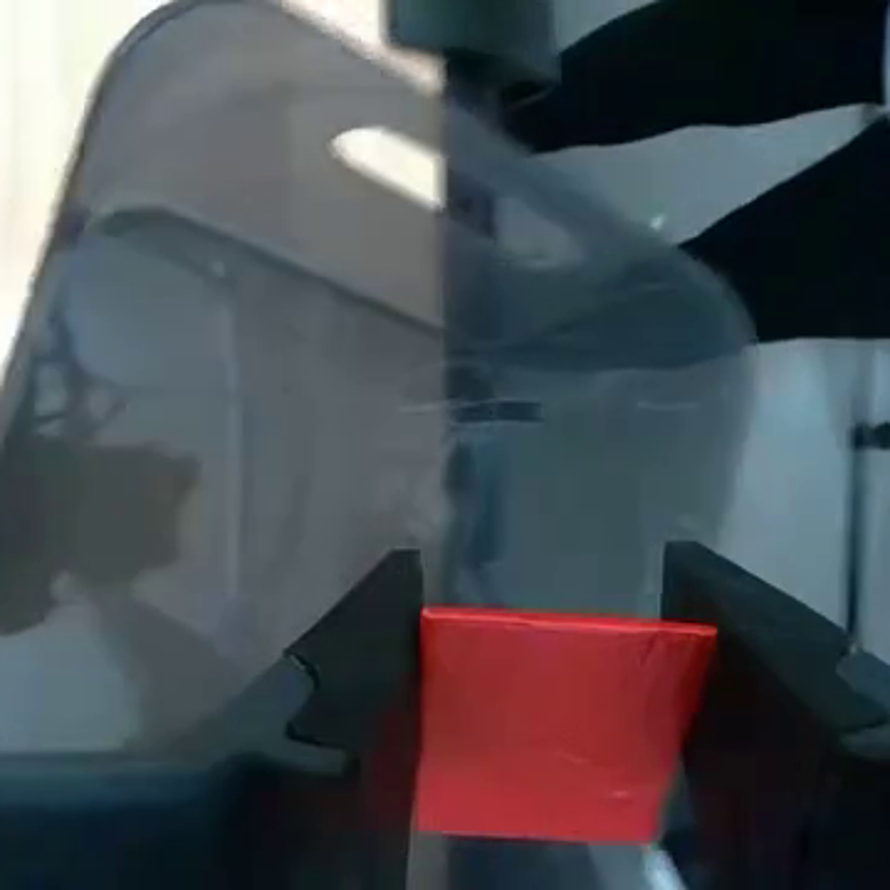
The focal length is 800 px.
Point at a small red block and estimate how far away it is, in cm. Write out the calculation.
Location: (557, 693)
Edges: (423, 718), (684, 733)
Size in the image = √((684 - 423)² + (733 - 718)²) = 261 px
Physical size ≈ 2.8 cm
Depth = focal length · physical size / size in the image = 800 · 2.8 / 261 = 8.6 cm
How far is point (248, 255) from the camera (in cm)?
19.6
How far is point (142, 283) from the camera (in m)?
0.18
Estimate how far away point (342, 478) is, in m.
0.21
